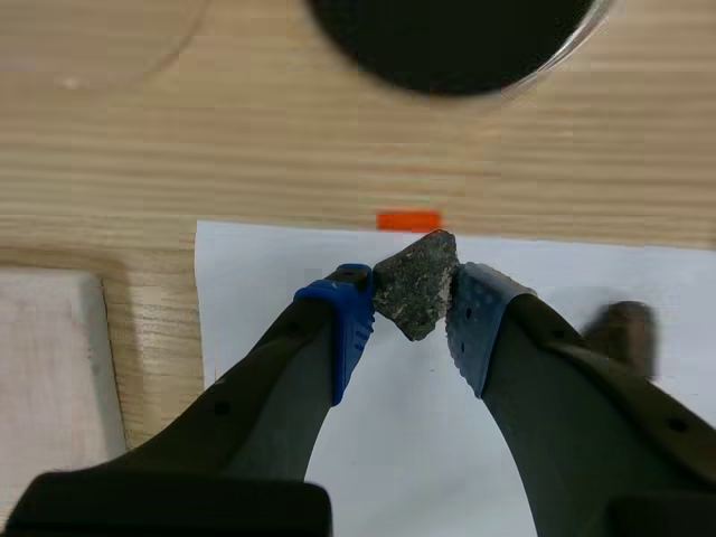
the rough grey-brown mineral longest dimension ... 33mm
the rough grey-brown mineral @ (415,285) / the white block @ (50,368) distance ... 123mm
depth at the white block ... 144mm
required jaw opening for the rough grey-brown mineral ... 22mm
distance from camera to the white paper ... 161mm
